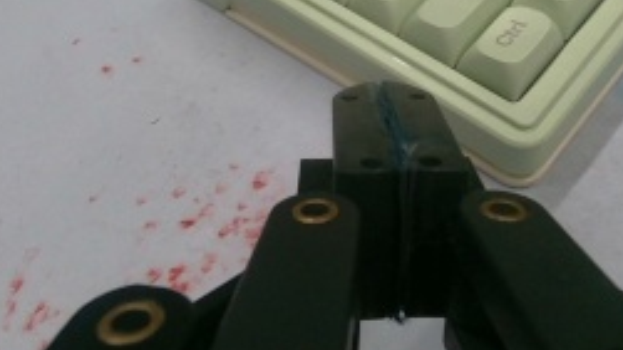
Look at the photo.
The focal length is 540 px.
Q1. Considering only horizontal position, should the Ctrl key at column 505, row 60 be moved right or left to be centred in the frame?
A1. Left.

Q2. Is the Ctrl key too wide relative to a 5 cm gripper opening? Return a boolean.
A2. False

